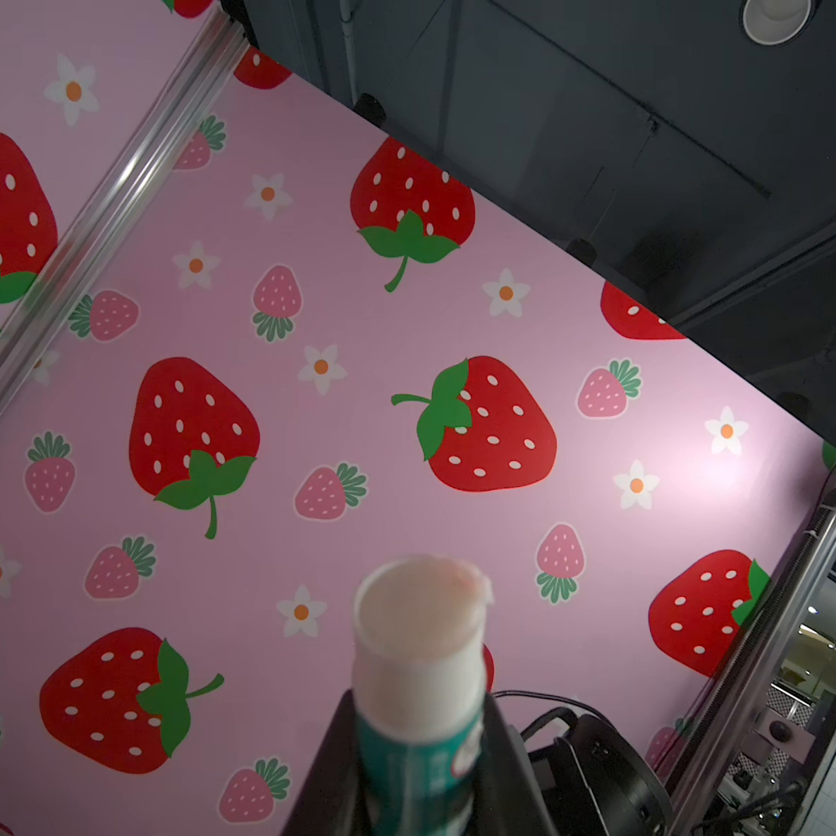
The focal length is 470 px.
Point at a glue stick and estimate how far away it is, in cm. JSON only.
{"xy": [445, 662], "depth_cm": 6.4}
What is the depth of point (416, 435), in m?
0.62
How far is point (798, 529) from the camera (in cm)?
64.8
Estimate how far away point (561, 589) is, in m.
0.62
